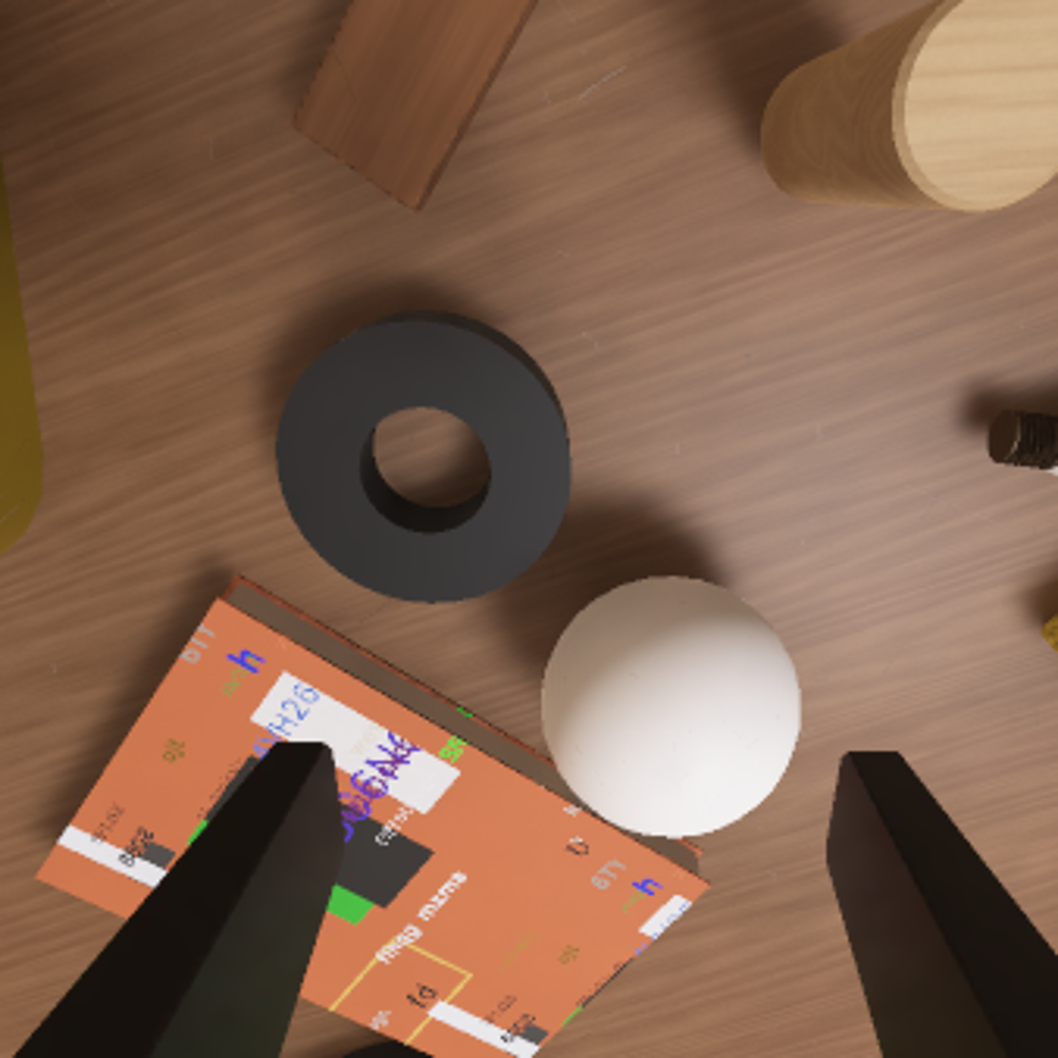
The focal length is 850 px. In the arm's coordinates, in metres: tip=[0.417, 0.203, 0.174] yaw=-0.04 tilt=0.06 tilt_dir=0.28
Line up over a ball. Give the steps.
Ball: pixel (671, 705)
Where the gripper would land: (566, 494)
Gap right in the picture ≈ 0.022 m
Gap up in the picture ≈ -0.035 m
Picture right, in the arm's axes = (cos(yaw), sin(yaw)) = (cos(-0.04), sin(-0.04)) = (0.999, -0.040)
Picture up, in the arm's axes = (-sin(yaw), cos(yaw)) = (0.040, 0.999)
Move = gap right · picture right + gap up · picture up = 0.022 · (0.999, -0.040) + (-0.035) · (0.040, 0.999) = (0.021, -0.036) m
Target = tip + move = (0.417, 0.203) + (0.021, -0.036) = (0.438, 0.167) m
Distance to move = √(0.021² + (-0.036)²) = 0.042 m
Lined up to begin with (within 0.02 m)? 0.042 ≥ 0.02, so no
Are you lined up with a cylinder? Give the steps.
Cylinder: pixel (940, 104)
Where the gripper would land: (566, 494)
Gap right in the picture ≈ 0.052 m
Gap up in the picture ≈ 0.080 m
Picture right, in the arm's axes = (cos(yaw), sin(yaw)) = (cos(-0.04), sin(-0.04)) = (0.999, -0.040)
Picture up, in the arm's axes = (-sin(yaw), cos(yaw)) = (0.040, 0.999)
Move = gap right · picture right + gap up · picture up = 0.052 · (0.999, -0.040) + 0.080 · (0.040, 0.999) = (0.055, 0.078) m
Target = tip + move = (0.417, 0.203) + (0.055, 0.078) = (0.472, 0.281) m
Distance to move = √(0.055² + 0.078²) = 0.095 m
Lined up (within 0.02 m)? 0.095 ≥ 0.02, so no
